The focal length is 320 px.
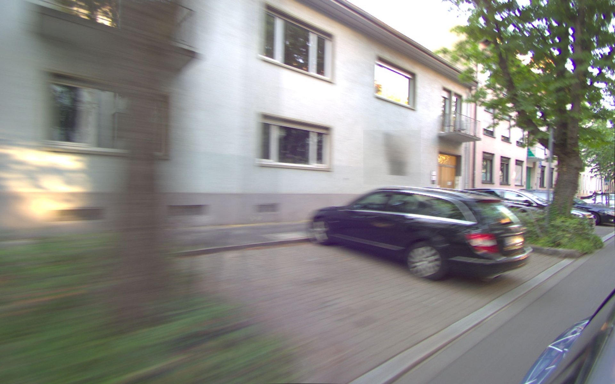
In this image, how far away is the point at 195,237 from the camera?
266 inches

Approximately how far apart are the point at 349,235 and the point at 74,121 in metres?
11.4

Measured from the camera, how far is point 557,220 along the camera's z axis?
794cm

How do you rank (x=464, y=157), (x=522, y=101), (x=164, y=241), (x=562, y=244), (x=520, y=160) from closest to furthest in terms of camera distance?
(x=164, y=241) < (x=562, y=244) < (x=522, y=101) < (x=464, y=157) < (x=520, y=160)

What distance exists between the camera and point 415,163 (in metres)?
15.0

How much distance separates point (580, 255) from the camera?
24.0 feet

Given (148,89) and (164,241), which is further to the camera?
(164,241)

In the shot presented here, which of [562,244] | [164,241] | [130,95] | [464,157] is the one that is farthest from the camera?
[464,157]

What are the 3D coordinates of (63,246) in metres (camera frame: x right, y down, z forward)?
(-4.17, 0.97, 5.53)

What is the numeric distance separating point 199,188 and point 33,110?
7.74 m

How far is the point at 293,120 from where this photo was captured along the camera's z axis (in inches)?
414

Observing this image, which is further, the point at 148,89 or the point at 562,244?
the point at 562,244

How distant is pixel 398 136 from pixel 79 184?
11.8 meters

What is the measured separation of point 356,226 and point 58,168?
614 centimetres

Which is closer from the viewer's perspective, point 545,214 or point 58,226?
point 58,226

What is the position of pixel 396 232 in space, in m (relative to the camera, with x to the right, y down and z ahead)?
(1.67, 0.76, 5.71)

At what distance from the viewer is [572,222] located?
823cm

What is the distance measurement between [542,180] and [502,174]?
9.84m

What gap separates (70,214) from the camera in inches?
260

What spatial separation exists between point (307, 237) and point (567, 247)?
603cm

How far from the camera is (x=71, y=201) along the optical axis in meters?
6.56

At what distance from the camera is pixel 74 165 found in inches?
261

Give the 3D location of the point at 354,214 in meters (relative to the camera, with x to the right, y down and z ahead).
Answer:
(1.03, 0.52, 6.45)
